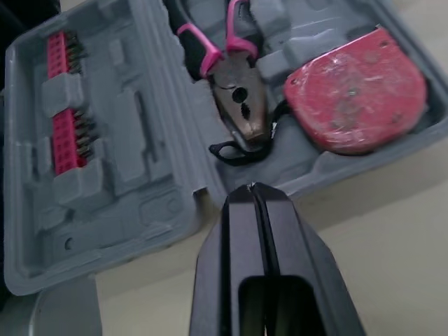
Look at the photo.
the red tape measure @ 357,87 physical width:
0.054 m
